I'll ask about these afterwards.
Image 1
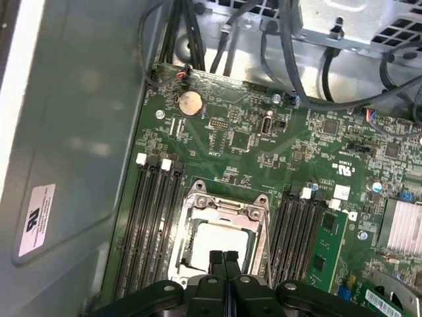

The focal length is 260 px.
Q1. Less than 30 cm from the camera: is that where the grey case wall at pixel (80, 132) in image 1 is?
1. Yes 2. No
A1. 1

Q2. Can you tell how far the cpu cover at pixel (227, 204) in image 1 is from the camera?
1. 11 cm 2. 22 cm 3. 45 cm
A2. 2

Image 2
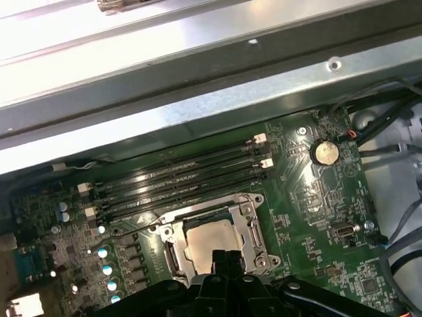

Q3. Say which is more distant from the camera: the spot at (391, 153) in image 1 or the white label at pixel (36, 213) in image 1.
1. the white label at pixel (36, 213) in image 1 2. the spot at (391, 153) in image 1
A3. 2

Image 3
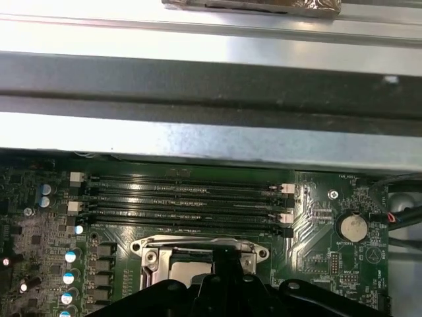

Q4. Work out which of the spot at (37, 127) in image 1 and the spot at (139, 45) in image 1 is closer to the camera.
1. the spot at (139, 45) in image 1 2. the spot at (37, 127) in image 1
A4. 2

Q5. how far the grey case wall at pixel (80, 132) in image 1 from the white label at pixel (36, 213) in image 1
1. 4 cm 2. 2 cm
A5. 1

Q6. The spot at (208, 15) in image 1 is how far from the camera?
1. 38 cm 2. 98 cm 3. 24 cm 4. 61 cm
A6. 3

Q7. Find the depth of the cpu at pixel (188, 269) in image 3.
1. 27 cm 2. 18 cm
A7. 2

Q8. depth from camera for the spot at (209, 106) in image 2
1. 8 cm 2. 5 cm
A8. 1

